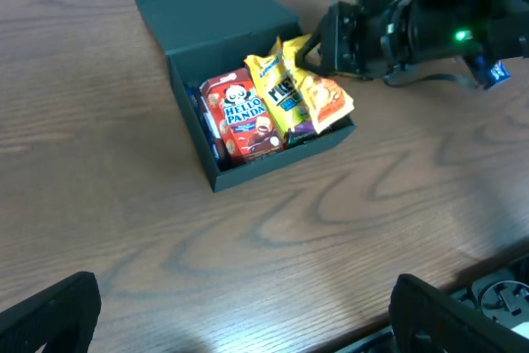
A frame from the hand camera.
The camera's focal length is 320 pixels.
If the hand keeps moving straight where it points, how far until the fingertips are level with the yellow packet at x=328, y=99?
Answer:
326 mm more.
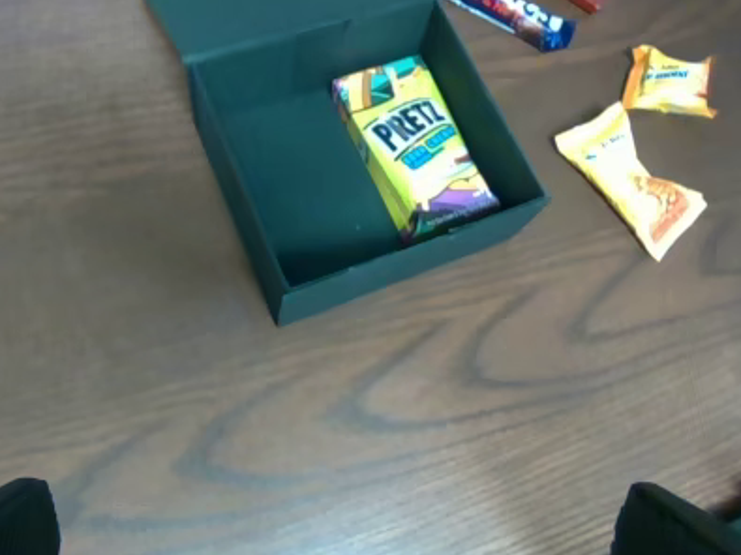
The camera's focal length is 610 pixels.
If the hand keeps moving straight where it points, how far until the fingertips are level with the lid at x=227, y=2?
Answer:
433 mm more.
